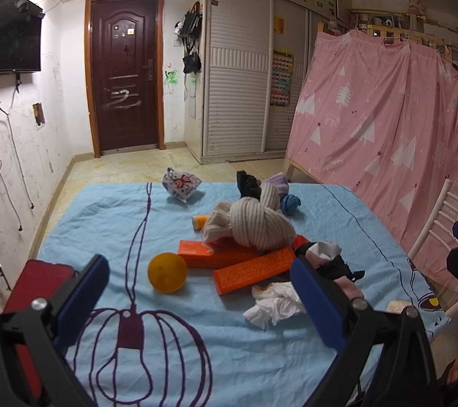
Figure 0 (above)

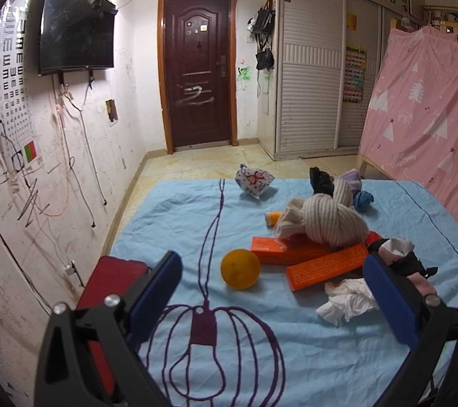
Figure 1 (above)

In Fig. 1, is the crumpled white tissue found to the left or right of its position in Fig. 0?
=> right
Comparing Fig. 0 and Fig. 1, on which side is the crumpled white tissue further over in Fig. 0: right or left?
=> left
